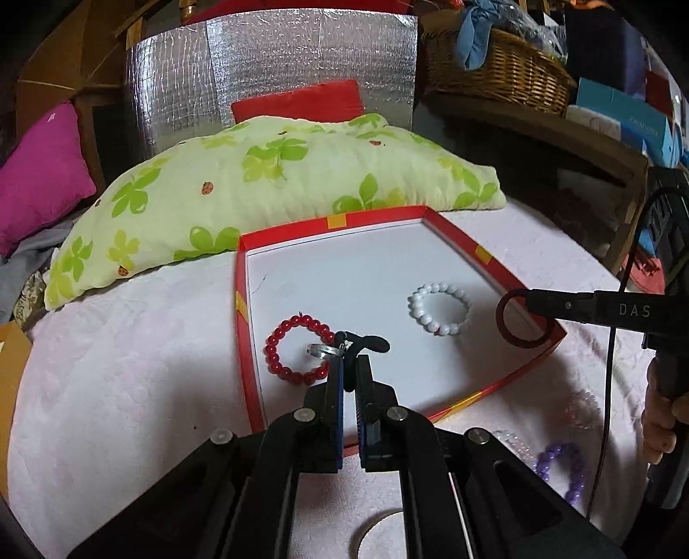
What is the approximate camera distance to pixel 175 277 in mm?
296

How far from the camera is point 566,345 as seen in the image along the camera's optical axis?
206mm

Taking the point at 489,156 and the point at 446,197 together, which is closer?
the point at 446,197

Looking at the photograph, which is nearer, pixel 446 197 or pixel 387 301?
pixel 387 301

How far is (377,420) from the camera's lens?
0.078 metres

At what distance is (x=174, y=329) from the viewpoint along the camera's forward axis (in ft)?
0.753

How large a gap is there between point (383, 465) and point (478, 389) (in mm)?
146

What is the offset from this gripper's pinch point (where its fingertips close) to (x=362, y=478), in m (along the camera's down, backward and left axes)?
(0.081, -0.007, -0.012)

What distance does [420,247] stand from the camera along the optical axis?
32.1cm

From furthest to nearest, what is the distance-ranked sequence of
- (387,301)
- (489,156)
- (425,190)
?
(489,156) → (425,190) → (387,301)

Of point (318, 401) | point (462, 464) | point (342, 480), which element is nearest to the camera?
point (462, 464)

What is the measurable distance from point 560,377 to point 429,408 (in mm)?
143

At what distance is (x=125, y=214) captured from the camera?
0.886 ft

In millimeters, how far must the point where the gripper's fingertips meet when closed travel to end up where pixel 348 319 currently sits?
104

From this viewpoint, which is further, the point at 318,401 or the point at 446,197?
the point at 446,197

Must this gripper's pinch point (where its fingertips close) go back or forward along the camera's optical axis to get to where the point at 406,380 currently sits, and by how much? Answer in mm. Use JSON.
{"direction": "forward", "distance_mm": 56}

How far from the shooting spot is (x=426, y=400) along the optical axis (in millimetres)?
174

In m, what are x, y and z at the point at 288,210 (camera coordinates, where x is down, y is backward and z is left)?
(-0.112, -0.334, 0.074)

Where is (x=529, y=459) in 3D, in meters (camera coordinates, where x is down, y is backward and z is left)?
(0.120, -0.129, -0.135)

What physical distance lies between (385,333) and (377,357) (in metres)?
0.025

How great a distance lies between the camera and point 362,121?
56.9 cm

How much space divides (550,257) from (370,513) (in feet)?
1.435

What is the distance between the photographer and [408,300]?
25.0cm

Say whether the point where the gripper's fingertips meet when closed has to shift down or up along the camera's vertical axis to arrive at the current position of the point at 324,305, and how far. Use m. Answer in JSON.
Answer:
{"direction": "up", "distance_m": 0.025}

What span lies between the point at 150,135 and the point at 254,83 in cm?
40.3

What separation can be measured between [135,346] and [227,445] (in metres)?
0.235

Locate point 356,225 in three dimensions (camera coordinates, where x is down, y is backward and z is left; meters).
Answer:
(-0.094, -0.349, -0.017)
